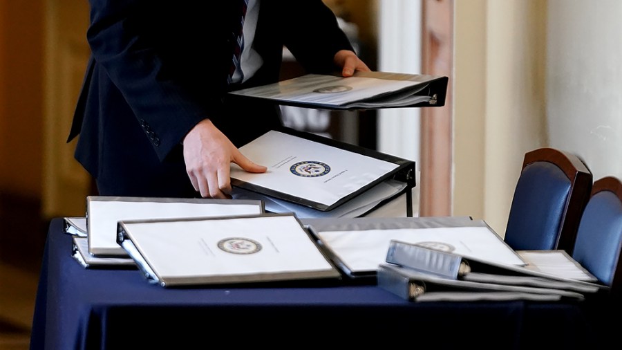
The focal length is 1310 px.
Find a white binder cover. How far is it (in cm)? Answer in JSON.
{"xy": [225, 250], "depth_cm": 174.5}
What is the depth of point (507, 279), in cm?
166.6
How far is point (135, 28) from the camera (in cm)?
223.2
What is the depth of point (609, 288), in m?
1.708
